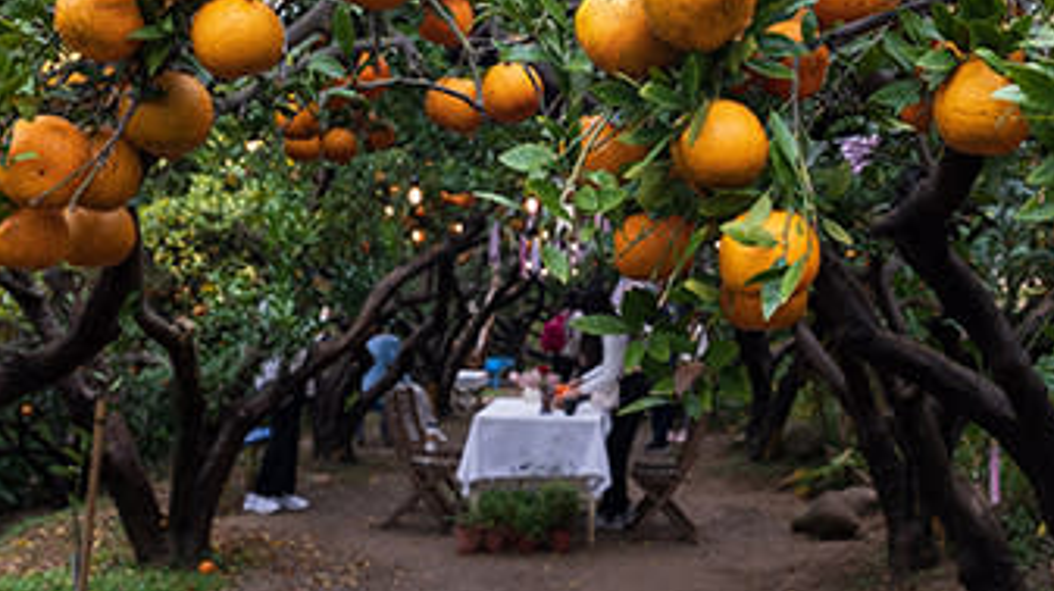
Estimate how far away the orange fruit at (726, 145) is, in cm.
139.7
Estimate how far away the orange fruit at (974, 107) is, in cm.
142.8
